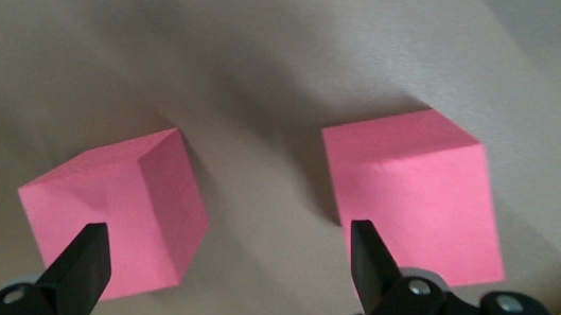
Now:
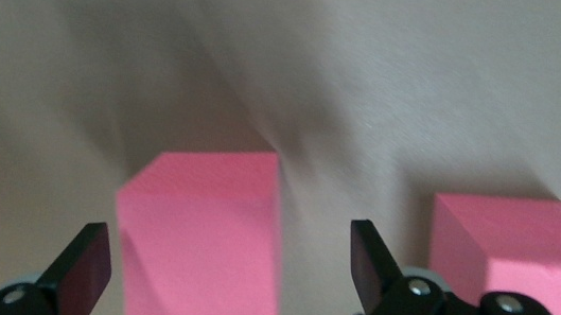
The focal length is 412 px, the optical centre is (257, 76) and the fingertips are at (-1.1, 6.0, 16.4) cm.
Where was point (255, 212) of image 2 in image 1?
[130, 174]
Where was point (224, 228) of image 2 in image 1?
[108, 195]
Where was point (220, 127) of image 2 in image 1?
[127, 119]
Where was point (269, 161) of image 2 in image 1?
[165, 135]
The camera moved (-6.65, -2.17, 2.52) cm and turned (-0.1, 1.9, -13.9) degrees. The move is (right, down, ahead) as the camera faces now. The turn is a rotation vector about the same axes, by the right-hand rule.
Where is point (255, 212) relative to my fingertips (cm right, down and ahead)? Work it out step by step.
Same point in image 1: (130, 174)
Lens distortion: small
Without the rotation = (130, 174) rotated by (0.1, -1.9, 13.9) degrees = (95, 139)
Shift in x = 95 - 255 = -160 px
Pixels from centre = 95 - 257 = -162 px
Depth = (focal length * move right - pixels from centre * move ahead) / shift = (412 * (-6.65) - (-162) * 2.52) / (-160) = (-2739.8 - (-408.24)) / (-160) = -2331.56 / (-160) = 14.6 cm
Right of the camera = (x - centre x) * depth / focal length = (255 - 257) * 14.6 / 412 = -0.1 cm
Down from the camera = (y - centre y) * depth / focal length = (212 - 76) * 14.6 / 412 = 4.8 cm
Offset = (right, down, depth) - fingertips = (-0.1, 4.8, 14.6) - (-1.1, 6.0, 16.4) = (1.0, -1.2, -1.8) cm
Between the fingers? maybe
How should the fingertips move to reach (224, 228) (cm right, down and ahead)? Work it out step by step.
Same point in image 1: (108, 195)
Lens distortion: small
Without the rotation = (108, 195) rotated by (0.1, -1.9, 13.9) degrees = (68, 154)
Shift in x = 68 - 224 = -156 px
Pixels from centre = 68 - 257 = -189 px
Depth = (focal length * move right - pixels from centre * move ahead) / shift = (412 * (-6.65) - (-189) * 2.52) / (-156) = (-2739.8 - (-476.28)) / (-156) = -2263.52 / (-156) = 14.5 cm
Right of the camera = (x - centre x) * depth / focal length = (224 - 257) * 14.5 / 412 = -1.2 cm
Down from the camera = (y - centre y) * depth / focal length = (228 - 76) * 14.5 / 412 = 5.3 cm
Offset = (right, down, depth) - fingertips = (-1.2, 5.3, 14.5) - (-1.1, 6.0, 16.4) = (-0.1, -0.7, -1.9) cm
Between the fingers? yes
